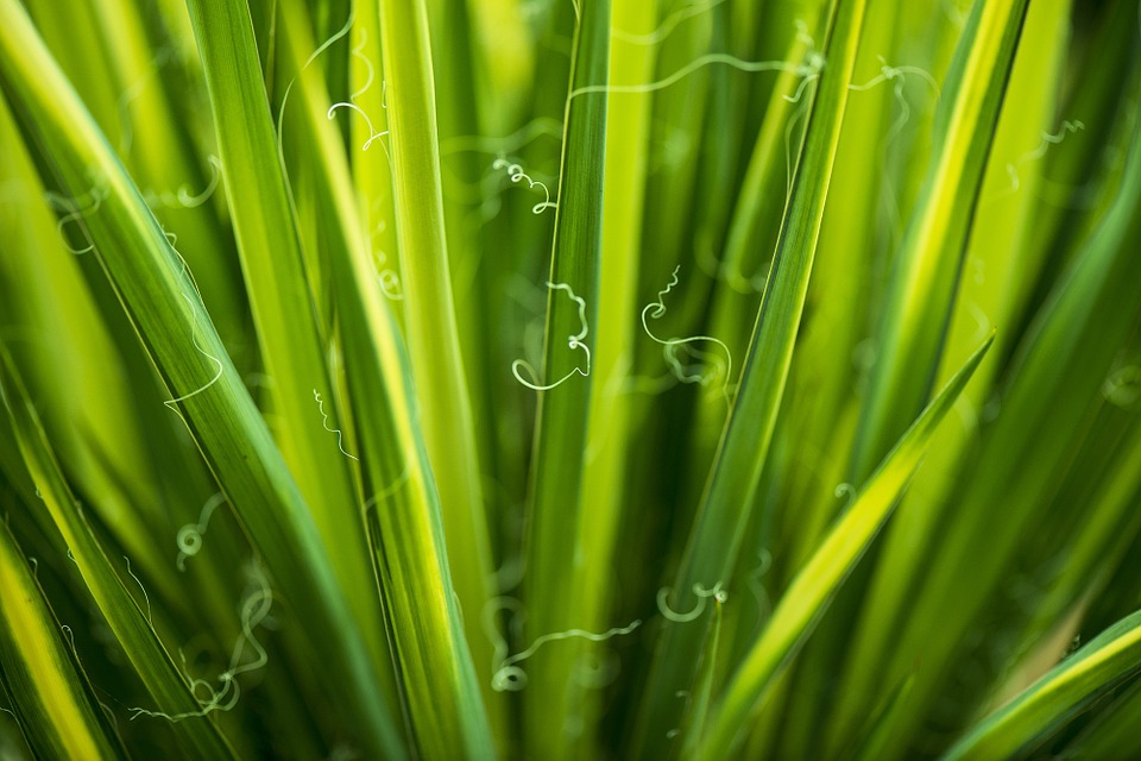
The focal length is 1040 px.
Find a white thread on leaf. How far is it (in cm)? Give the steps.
Pixel: (703, 62)
Edges: (567, 95), (821, 62)
Apparent span = √((821 - 567)² + (95 - 62)²) = 256 px
True span ≈ 10.6 cm
Distance = focal length × true span / apparent span = 1040 × 10.6 / 256 = 43.1 cm
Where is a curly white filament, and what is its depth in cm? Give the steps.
Pixel: (569, 343)
Edges: (536, 390), (585, 301)
Apparent span = √((585 - 536)² + (390 - 301)²) = 102 px
True span ≈ 3.7 cm
Distance = focal length × true span / apparent span = 1040 × 3.7 / 102 = 37.7 cm
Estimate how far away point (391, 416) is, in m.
0.36
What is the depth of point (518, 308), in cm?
49.1
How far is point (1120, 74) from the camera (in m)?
0.46
